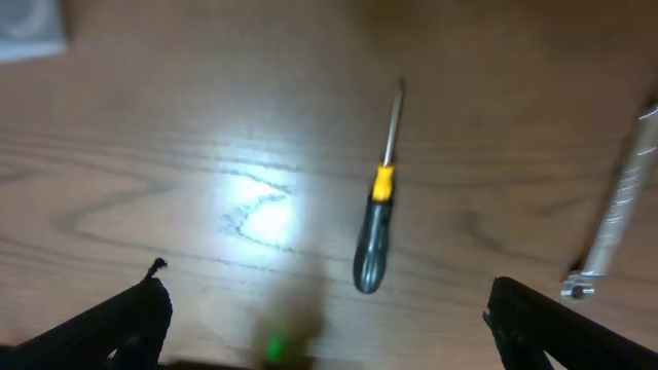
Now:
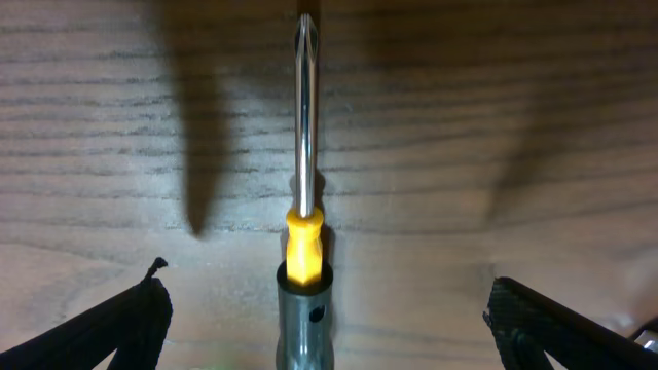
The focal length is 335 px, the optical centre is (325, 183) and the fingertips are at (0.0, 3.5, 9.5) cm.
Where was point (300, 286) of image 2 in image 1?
[379, 200]
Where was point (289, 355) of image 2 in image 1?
[366, 240]
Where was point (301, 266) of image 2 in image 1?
[381, 190]
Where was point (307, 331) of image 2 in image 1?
[376, 227]
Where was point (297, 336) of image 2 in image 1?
[372, 230]
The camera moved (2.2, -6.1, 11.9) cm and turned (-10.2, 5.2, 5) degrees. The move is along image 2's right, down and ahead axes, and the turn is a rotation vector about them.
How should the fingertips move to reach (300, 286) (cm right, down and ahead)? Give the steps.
In image 1: (379, 200)
Lens distortion: small
Corrected for the turn = (379, 200) rotated by (10.2, -5.2, -5) degrees = (347, 137)
Shift in y = 137 − 286 = -149 px
Pixels from centre = 137 − 183 = -46 px
Depth = (focal length × move down − pixels from centre × move ahead) / shift = (335 × (-6.1) − (-46) × 11.9) / (-149) = (-2043.5 − (-547.4)) / (-149) = -1496.1 / (-149) = 10.0 cm
Right of the camera = (x − centre x) × depth / focal length = (300 − 325) × 10.0 / 335 = -0.7 cm
Down from the camera = (y − centre y) × depth / focal length = (286 − 183) × 10.0 / 335 = 3.1 cm
Offset = (right, down, depth) − fingertips = (-0.7, 3.1, 10.0) − (0.0, 3.5, 9.5) = (-0.7, -0.4, 0.5) cm
Is that point where the fingertips would close? maybe
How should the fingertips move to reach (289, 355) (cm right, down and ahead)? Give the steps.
In image 1: (366, 240)
Lens distortion: small
Corrected for the turn = (366, 240) rotated by (10.2, -5.2, -5) degrees = (337, 177)
Shift in y = 177 − 355 = -178 px
Pixels from centre = 177 − 183 = -6 px
Depth = (focal length × move down − pixels from centre × move ahead) / shift = (335 × (-6.1) − (-6) × 11.9) / (-178) = (-2043.5 − (-71.4)) / (-178) = -1972.1 / (-178) = 11.1 cm
Right of the camera = (x − centre x) × depth / focal length = (289 − 325) × 11.1 / 335 = -1.2 cm
Down from the camera = (y − centre y) × depth / focal length = (355 − 183) × 11.1 / 335 = 5.7 cm
Offset = (right, down, depth) − fingertips = (-1.2, 5.7, 11.1) − (0.0, 3.5, 9.5) = (-1.2, 2.2, 1.6) cm
Is that point where the fingertips would close? no
